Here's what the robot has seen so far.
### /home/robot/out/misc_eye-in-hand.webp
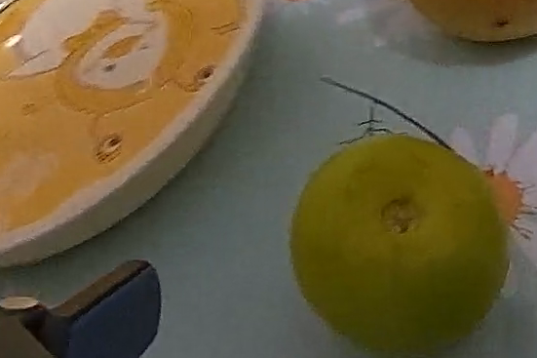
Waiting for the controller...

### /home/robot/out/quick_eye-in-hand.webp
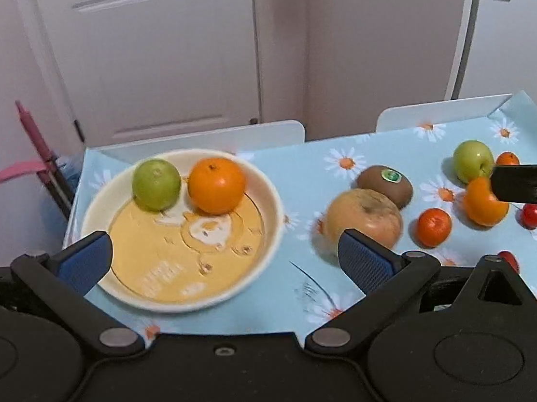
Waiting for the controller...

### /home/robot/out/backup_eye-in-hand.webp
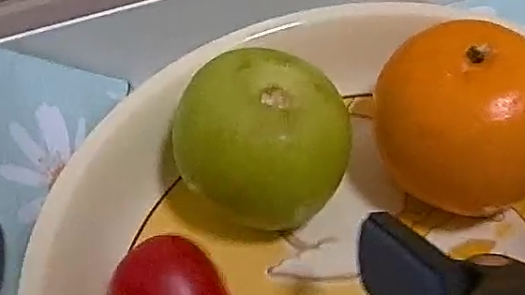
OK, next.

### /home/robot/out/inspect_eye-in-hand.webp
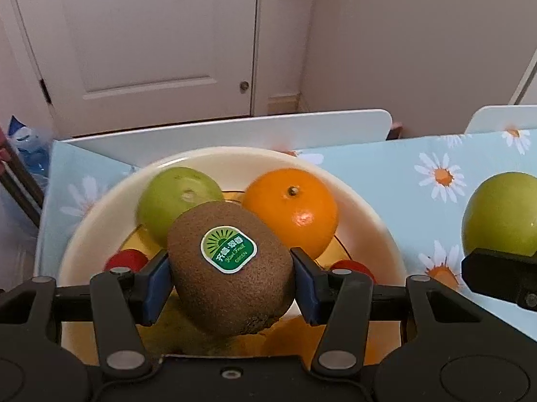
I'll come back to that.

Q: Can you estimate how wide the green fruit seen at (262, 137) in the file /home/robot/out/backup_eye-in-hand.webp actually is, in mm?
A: Somewhere near 53mm.
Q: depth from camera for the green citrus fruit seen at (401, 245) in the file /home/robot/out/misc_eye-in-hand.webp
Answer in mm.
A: Its depth is about 154mm.
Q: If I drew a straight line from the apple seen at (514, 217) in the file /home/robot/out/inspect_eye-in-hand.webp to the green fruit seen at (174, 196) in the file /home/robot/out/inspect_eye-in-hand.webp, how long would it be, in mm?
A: About 170mm.
